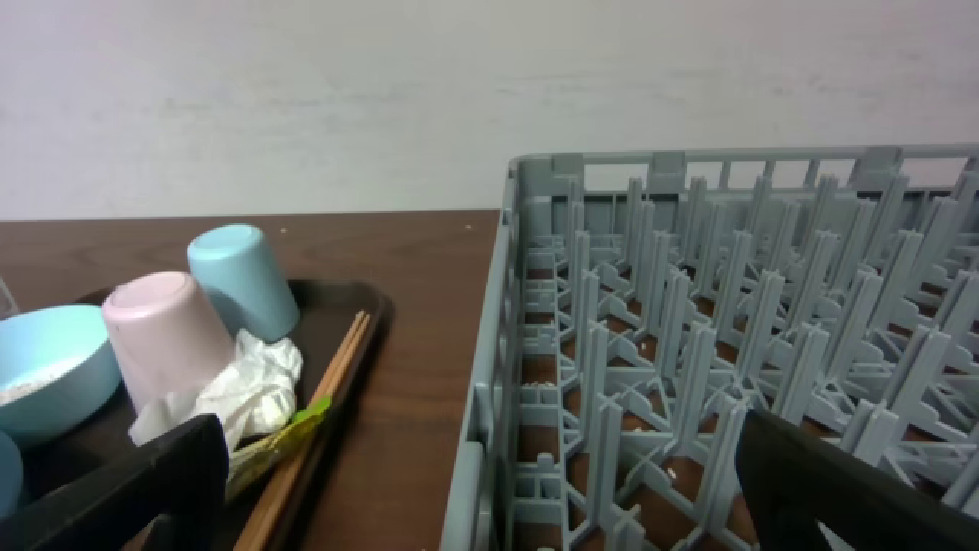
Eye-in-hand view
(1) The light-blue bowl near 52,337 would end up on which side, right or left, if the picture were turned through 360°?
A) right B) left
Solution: B
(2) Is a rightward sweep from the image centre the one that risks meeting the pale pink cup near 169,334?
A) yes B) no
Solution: B
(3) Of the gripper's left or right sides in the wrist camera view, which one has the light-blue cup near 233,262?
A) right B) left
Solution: B
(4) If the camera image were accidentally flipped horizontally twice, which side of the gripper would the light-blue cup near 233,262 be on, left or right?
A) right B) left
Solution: B
